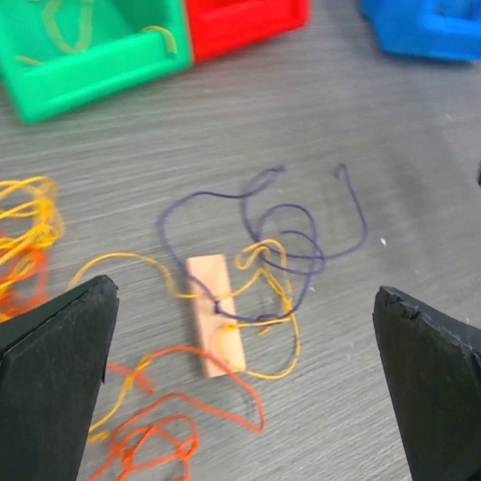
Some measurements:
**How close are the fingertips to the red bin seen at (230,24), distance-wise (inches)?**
9.5

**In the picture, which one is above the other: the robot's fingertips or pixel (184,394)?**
the robot's fingertips

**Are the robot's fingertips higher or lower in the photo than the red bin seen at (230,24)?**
lower

